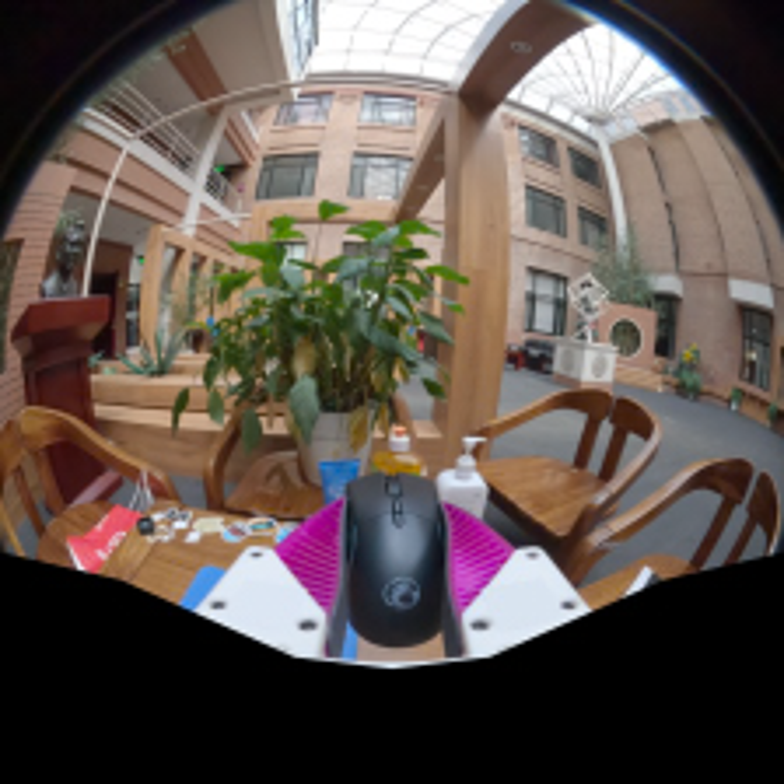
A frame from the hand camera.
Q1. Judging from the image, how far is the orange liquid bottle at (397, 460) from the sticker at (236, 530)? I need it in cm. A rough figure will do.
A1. 34 cm

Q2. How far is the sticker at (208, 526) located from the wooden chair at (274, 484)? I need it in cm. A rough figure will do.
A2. 47 cm

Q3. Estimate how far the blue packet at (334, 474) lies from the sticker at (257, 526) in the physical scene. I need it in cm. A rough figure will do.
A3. 21 cm

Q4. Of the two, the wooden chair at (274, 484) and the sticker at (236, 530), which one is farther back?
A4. The wooden chair

